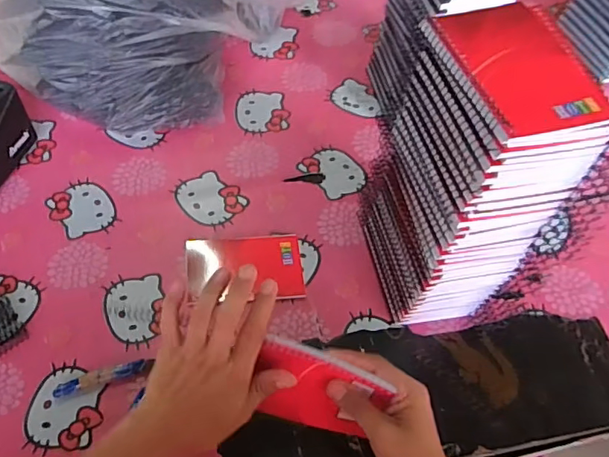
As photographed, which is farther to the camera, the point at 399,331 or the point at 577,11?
the point at 577,11

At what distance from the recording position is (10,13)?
61.1 cm

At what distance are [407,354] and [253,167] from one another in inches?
11.95

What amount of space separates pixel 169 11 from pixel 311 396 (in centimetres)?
48.6

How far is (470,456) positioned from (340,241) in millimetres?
269

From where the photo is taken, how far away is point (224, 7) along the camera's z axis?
0.693 meters

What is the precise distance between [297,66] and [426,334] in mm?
451

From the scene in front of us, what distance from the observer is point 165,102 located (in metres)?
0.664

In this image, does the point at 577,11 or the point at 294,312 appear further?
the point at 577,11

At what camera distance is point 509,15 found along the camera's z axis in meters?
0.426

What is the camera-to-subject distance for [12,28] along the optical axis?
2.008ft

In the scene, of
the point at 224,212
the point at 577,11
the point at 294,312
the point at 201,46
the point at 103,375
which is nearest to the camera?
the point at 103,375

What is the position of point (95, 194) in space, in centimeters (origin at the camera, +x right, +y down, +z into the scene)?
(-26.5, -4.1, 62.7)

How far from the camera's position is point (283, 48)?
821 mm

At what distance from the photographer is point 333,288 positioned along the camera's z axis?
1.944 ft

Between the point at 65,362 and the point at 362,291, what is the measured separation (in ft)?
1.096

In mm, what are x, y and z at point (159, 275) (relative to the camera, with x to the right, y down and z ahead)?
(-168, 55, 572)

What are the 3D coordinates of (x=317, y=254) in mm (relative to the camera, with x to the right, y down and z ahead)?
(12, 33, 614)

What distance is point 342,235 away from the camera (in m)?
0.634

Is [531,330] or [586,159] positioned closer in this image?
[586,159]

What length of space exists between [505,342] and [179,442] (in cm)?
36.6

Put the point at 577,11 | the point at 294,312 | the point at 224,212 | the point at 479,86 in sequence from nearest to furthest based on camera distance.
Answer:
the point at 479,86 → the point at 294,312 → the point at 224,212 → the point at 577,11

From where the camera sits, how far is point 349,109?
75.9 centimetres
